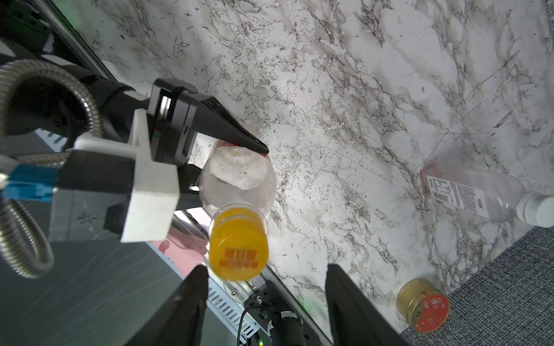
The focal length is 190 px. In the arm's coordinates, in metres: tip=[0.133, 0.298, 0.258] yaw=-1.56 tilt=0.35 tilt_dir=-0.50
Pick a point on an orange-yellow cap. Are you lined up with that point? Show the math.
Orange-yellow cap: pixel (238, 245)
Spot straight below the gripper: (269, 270)
Offset right in the picture ~ -0.015 m
Offset up in the picture ~ 0.013 m
Picture right, in the arm's axes = (cos(yaw), sin(yaw)) = (cos(-1.56), sin(-1.56)) = (0.011, -1.000)
Picture up, in the arm's axes = (-sin(yaw), cos(yaw)) = (1.000, 0.011)
Move = offset right * picture right + offset up * picture up = -0.015 * (0.011, -1.000) + 0.013 * (1.000, 0.011) = (0.013, 0.015) m
Target = tip + move = (0.133, 0.298) + (0.013, 0.015) = (0.146, 0.313) m
Length of the move = sqrt(0.013**2 + 0.015**2) = 0.01985 m
Lined up (within 0.02 m)? 0.01985 < 0.02, so yes
